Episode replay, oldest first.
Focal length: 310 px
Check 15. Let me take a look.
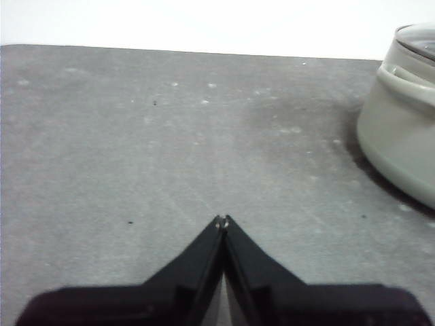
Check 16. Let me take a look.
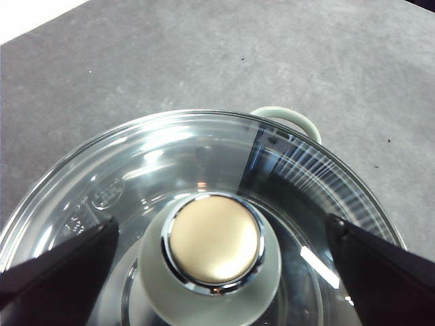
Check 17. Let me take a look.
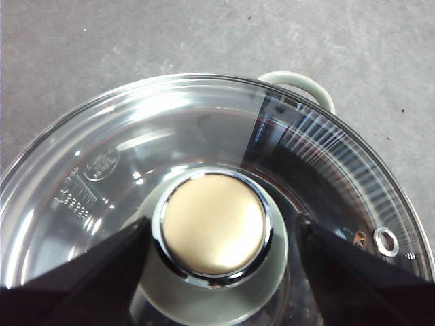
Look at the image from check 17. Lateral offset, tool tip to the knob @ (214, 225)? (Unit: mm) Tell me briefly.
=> Estimate: 3 mm to the left.
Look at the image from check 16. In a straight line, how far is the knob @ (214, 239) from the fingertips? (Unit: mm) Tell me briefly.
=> Something like 8 mm.
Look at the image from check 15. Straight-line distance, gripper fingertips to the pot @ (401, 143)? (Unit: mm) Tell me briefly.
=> 241 mm, roughly.
